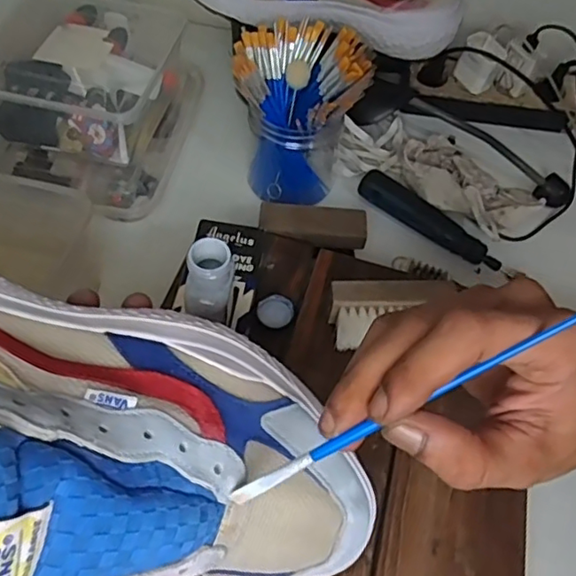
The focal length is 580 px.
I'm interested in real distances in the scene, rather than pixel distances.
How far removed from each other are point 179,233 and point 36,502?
0.368m

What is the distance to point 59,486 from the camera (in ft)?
0.658

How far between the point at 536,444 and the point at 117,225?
399 mm

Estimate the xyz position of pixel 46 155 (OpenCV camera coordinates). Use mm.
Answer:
(-233, -128, 550)

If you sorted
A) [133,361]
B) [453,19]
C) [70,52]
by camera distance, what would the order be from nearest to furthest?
[133,361]
[70,52]
[453,19]

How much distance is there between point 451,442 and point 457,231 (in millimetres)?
357

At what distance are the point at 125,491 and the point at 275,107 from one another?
0.367 meters

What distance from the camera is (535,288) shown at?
0.797ft

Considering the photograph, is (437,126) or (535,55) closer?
(535,55)

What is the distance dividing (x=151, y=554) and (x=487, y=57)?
0.554 meters

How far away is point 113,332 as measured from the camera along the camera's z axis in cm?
27.2

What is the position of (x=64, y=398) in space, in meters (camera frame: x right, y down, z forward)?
(-0.088, 0.043, 0.233)

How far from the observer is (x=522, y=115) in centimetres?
64.0

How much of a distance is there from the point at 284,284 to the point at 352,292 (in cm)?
6.4

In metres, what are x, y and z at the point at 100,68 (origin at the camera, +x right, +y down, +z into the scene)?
(-0.171, -0.200, 0.513)

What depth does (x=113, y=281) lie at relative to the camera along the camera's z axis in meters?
0.507

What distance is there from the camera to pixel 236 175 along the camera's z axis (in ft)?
1.920

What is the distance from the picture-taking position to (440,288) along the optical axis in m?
0.437

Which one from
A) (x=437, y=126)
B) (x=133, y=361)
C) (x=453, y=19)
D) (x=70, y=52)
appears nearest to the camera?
(x=133, y=361)

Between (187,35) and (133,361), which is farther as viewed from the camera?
(187,35)

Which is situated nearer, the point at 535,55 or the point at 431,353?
the point at 431,353

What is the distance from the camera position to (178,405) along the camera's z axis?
0.850 feet

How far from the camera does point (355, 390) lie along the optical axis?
0.762ft
